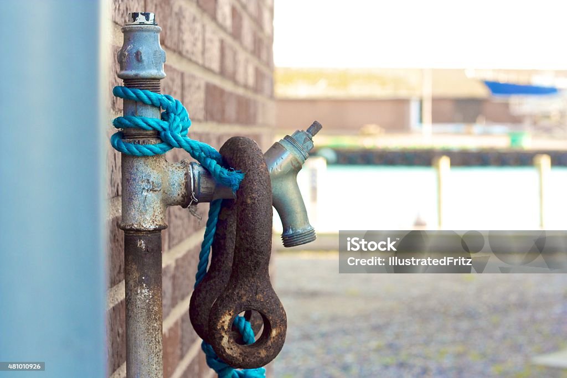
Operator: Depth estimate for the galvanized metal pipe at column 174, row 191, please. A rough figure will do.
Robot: 84 centimetres or so.
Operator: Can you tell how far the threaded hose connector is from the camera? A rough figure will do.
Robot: It's about 87 centimetres away.
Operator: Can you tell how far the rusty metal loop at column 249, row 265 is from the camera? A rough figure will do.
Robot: That's 79 centimetres.
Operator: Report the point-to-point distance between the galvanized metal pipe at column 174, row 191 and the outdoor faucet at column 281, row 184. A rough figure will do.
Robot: 9 centimetres
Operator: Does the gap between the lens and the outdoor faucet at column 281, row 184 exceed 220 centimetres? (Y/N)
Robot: N
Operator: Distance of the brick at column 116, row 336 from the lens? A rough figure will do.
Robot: The depth is 86 centimetres.
